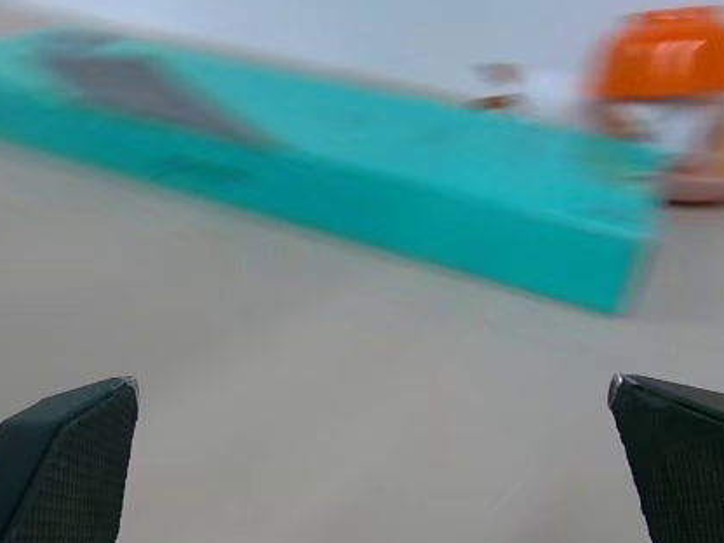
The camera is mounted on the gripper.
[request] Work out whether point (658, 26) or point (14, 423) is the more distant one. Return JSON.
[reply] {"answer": "point (658, 26)"}
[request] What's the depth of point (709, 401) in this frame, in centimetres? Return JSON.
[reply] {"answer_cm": 8.5}
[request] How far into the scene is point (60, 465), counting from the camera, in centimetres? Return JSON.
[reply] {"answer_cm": 6.9}
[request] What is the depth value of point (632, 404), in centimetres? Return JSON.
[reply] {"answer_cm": 9.9}
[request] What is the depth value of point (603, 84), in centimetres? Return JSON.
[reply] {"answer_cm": 52.8}
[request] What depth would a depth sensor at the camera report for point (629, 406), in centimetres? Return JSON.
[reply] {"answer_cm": 10.0}
